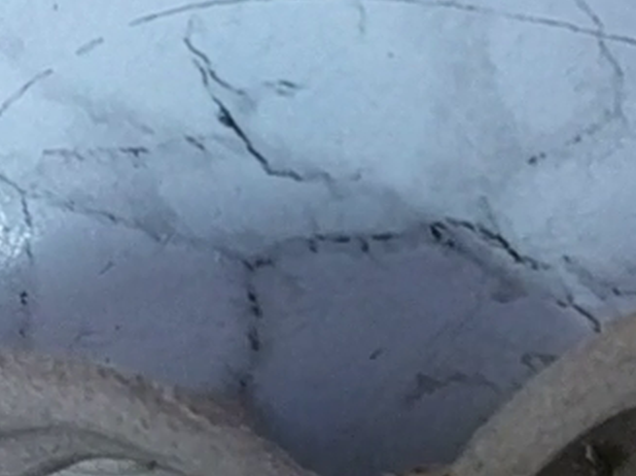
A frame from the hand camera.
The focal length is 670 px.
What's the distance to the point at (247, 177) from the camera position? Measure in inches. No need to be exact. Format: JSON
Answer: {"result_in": 4}
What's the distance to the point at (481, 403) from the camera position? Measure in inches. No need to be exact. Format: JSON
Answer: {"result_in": 4}
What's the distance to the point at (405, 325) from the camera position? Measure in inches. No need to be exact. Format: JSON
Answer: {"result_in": 4}
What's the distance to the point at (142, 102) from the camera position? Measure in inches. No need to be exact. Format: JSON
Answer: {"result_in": 4}
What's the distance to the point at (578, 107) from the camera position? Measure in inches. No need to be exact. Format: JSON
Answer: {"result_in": 4}
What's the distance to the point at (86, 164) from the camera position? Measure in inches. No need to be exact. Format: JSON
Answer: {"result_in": 4}
